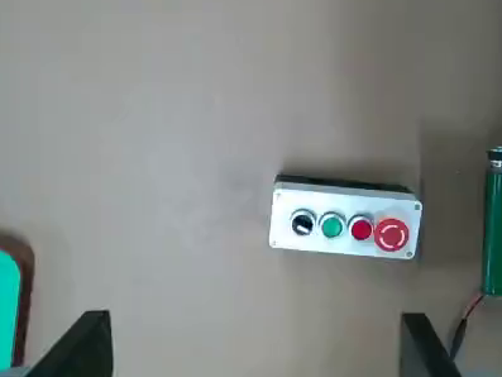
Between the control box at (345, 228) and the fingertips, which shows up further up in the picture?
the control box at (345, 228)
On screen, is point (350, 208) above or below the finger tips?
above
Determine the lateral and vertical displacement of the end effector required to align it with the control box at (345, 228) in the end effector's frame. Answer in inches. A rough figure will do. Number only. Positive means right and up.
[3, -3]
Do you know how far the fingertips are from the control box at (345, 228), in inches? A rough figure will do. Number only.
16
